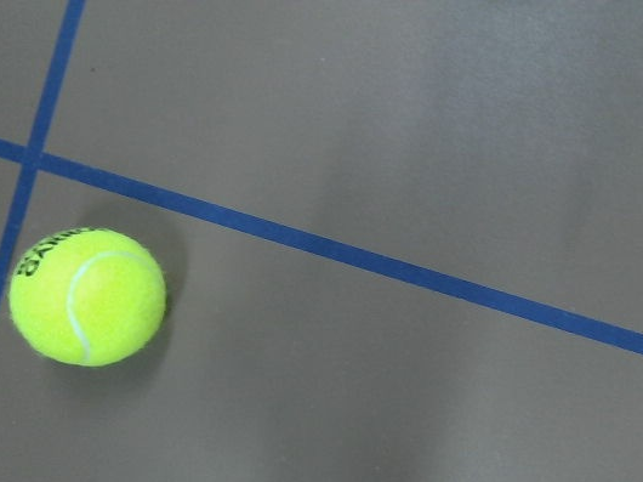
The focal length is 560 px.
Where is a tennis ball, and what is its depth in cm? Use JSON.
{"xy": [87, 288], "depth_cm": 25.3}
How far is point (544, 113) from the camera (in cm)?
29.5
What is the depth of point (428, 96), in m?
0.300
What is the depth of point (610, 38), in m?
0.291
